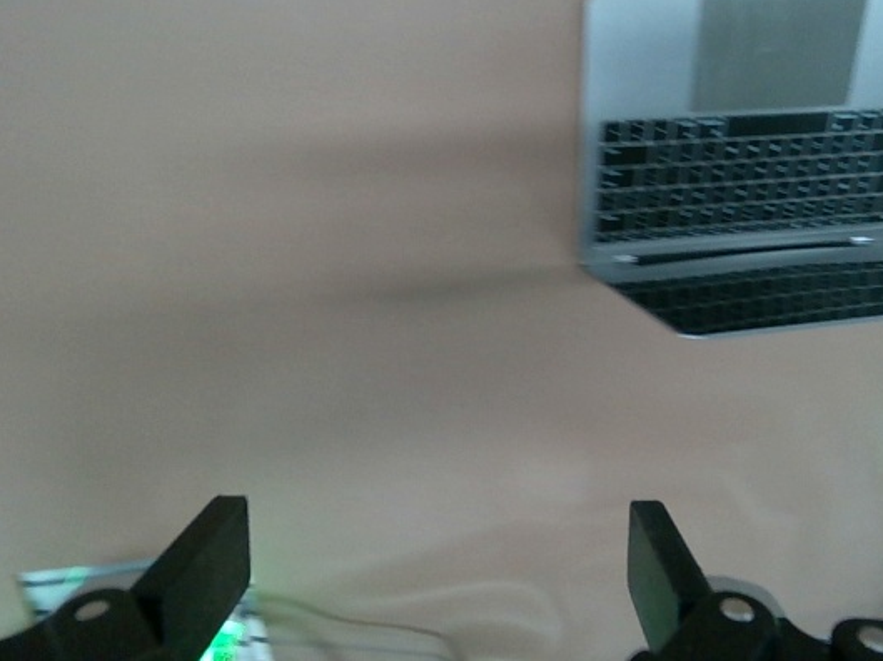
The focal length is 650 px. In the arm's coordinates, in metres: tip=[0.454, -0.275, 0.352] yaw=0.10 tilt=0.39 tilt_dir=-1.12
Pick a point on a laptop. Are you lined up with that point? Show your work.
Laptop: at (745, 144)
Where the gripper would land: (399, 147)
Offset right in the image ≈ 0.275 m
Offset up in the image ≈ -0.013 m
Image right, in the arm's axes = (cos(yaw), sin(yaw)) = (cos(0.10), sin(0.10)) = (0.995, 0.100)
Image up, in the arm's axes = (-sin(yaw), cos(yaw)) = (-0.100, 0.995)
Move = offset right * image right + offset up * image up = 0.275 * (0.995, 0.100) + (-0.013) * (-0.100, 0.995) = (0.275, 0.015) m
Target = tip + move = (0.454, -0.275) + (0.275, 0.015) = (0.729, -0.260) m
Distance to move = sqrt(0.275^2 + 0.015^2) = 0.275 m
Lined up (within 0.02 m)? 0.275 >= 0.02, so no
